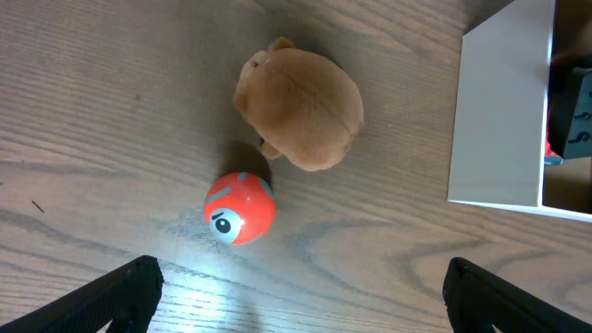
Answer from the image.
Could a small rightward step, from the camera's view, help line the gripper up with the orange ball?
No.

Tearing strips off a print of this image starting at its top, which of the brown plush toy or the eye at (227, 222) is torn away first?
The brown plush toy.

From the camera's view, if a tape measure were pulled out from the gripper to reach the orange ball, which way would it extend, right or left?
Left.

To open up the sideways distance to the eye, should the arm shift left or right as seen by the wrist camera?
Right.

